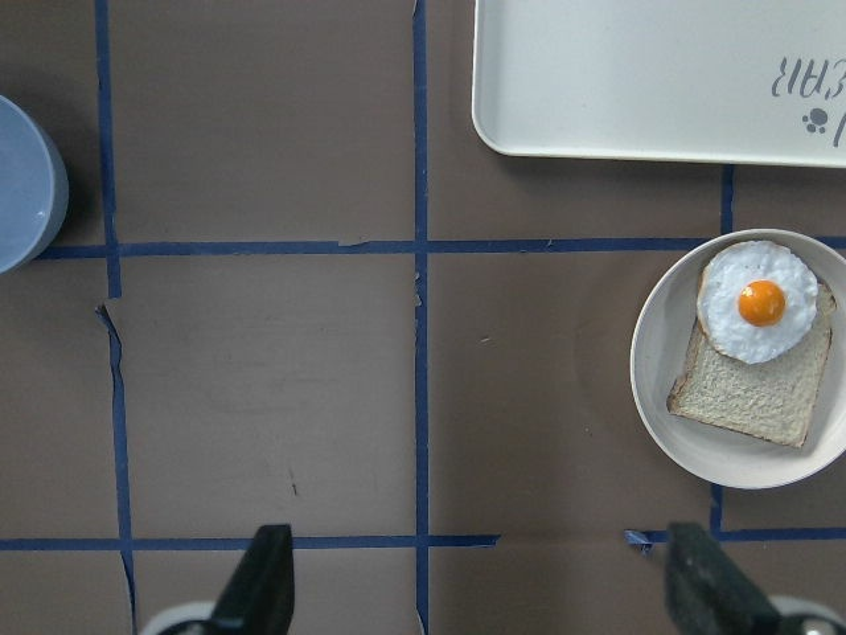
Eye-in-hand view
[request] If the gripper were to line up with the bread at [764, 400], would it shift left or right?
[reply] Right.
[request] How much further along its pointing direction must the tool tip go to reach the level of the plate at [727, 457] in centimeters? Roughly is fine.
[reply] Approx. 31cm.
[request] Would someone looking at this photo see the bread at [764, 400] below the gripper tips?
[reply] No.
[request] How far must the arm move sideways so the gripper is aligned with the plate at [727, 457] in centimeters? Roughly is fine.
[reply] Right 22cm.
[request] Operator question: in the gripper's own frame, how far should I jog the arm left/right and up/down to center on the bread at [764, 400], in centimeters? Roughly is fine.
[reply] Right 25cm and down 4cm.
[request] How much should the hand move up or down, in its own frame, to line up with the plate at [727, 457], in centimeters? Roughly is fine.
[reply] Down 9cm.
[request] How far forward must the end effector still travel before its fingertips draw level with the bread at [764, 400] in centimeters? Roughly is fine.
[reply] Approx. 31cm.
